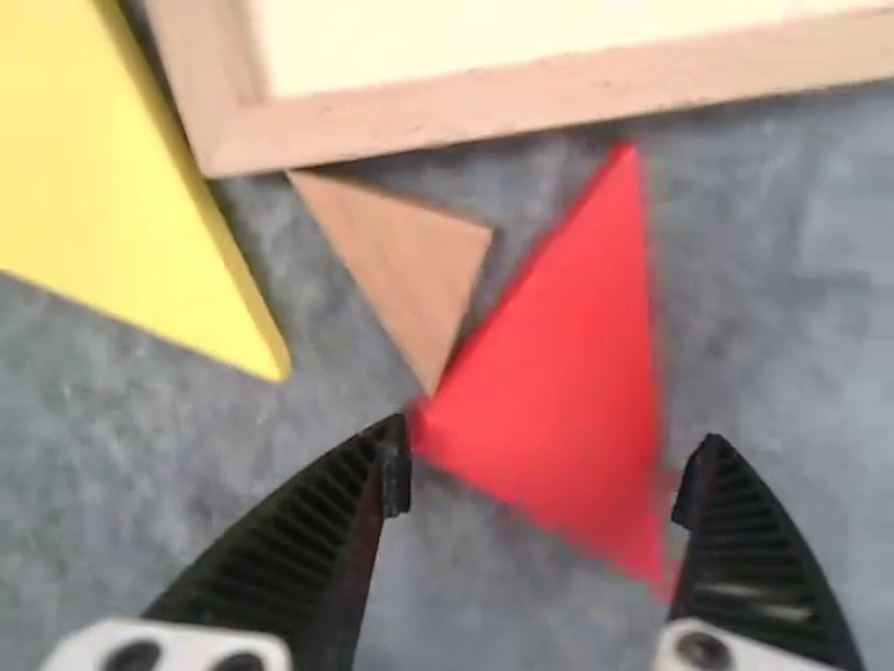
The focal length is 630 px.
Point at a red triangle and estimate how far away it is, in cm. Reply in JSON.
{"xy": [573, 364], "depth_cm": 11.9}
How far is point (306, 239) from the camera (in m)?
0.113
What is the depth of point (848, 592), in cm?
15.7
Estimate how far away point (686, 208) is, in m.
0.114
